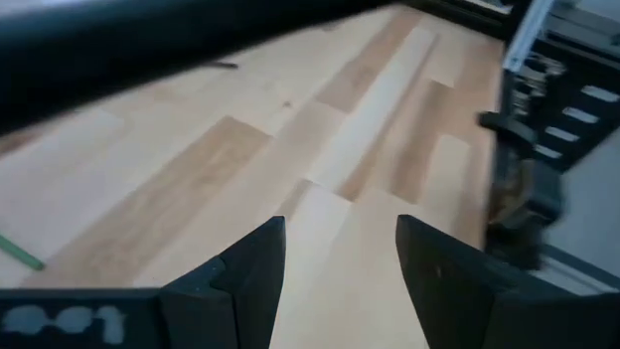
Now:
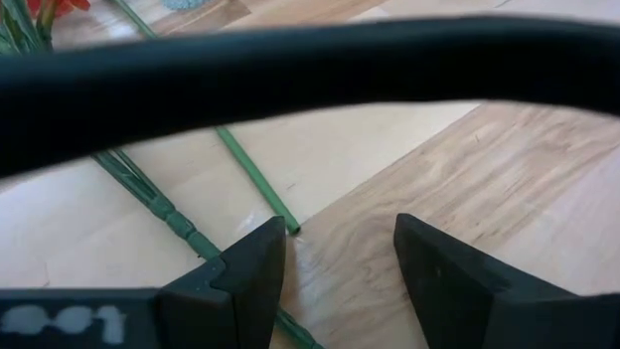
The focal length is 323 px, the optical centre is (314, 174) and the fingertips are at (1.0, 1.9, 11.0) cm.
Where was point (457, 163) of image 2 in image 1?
[151, 204]
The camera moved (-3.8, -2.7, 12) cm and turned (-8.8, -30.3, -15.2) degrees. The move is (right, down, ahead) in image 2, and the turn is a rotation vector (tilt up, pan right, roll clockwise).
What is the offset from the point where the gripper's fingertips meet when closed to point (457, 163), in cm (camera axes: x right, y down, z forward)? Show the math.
In image 1: (151, 204)
Lens distortion: small
With the camera's turn undone = (151, 204) rotated by (8.8, 30.3, 15.2) degrees = (337, 135)
Disparity in x = 337 - 457 = -120 px
Pixels from centre = 337 - 314 = 23 px
Depth = (focal length * move right - pixels from centre * move ahead) / disparity = (323 * (-3.8) - 23 * 12) / (-120) = (-1227.4 - 276) / (-120) = -1503.4 / (-120) = 12.5 cm
Right of the camera = (x - centre x) * depth / focal length = (457 - 314) * 12.5 / 323 = 5.5 cm
Down from the camera = (y - centre y) * depth / focal length = (163 - 174) * 12.5 / 323 = -0.4 cm
Offset = (right, down, depth) - fingertips = (5.5, -0.4, 12.5) - (1.0, 1.9, 11.0) = (4.5, -2.3, 1.5) cm
Is that point where the fingertips would close? no
